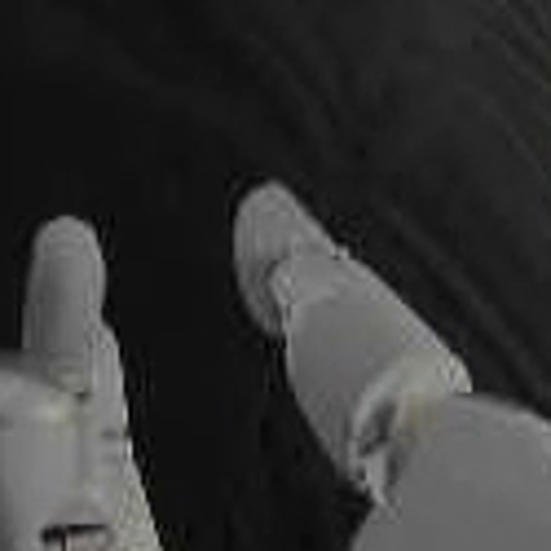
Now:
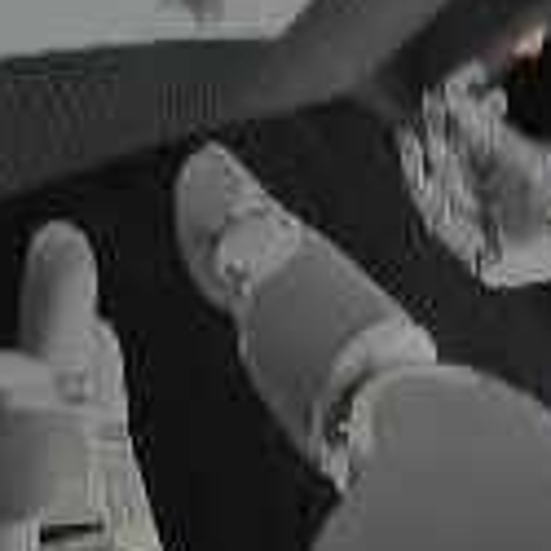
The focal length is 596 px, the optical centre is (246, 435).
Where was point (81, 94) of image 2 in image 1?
out of view
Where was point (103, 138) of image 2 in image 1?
out of view
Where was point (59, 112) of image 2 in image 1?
out of view
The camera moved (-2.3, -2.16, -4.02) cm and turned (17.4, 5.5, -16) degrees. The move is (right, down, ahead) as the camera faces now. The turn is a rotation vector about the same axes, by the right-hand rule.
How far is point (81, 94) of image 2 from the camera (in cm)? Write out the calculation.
Same point in image 1: out of view, so can't triangulate
Depth ~ 29.2 cm
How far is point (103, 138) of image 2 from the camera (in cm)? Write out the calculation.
Same point in image 1: out of view, so can't triangulate
Depth ~ 36.0 cm
